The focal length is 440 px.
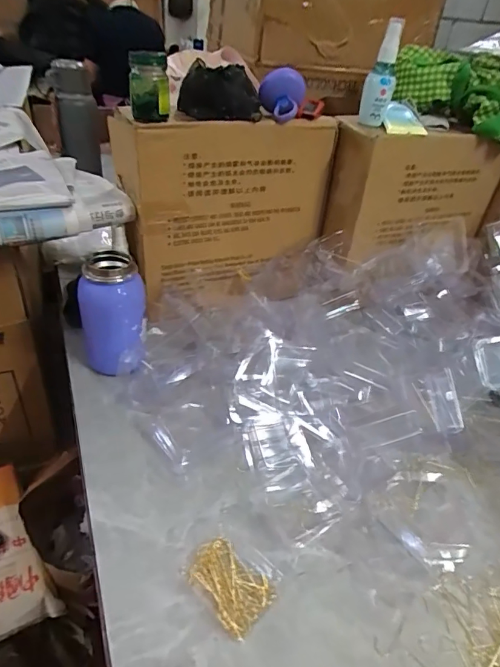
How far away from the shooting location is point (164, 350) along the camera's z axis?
22.24 inches

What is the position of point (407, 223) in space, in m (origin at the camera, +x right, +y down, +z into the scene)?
(0.242, -0.171, 0.681)

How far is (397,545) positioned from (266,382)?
0.214m

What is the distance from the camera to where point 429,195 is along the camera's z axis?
0.666 metres

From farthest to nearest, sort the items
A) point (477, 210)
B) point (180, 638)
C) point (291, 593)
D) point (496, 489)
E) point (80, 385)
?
point (477, 210) > point (80, 385) > point (496, 489) > point (291, 593) > point (180, 638)

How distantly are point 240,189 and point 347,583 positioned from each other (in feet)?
1.559

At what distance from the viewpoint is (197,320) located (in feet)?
1.910

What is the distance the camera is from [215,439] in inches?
19.09

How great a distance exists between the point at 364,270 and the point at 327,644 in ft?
1.438

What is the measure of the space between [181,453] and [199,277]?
0.278 metres

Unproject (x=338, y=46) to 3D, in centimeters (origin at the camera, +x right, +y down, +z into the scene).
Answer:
(14.9, -48.3, 74.2)

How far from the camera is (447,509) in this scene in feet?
1.434

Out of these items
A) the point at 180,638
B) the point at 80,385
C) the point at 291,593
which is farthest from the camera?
the point at 80,385

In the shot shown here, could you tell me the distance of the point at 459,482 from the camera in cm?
47.0

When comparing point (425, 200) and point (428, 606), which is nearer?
point (428, 606)

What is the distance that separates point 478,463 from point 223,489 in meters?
0.295

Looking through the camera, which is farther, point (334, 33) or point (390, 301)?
point (334, 33)

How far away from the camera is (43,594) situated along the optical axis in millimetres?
596

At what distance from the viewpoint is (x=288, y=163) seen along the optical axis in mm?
602

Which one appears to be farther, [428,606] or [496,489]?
[496,489]

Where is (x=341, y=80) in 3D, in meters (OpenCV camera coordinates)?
(0.158, -0.438, 0.763)

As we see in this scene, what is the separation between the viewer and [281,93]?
1.880 feet

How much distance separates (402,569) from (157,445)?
0.862 feet
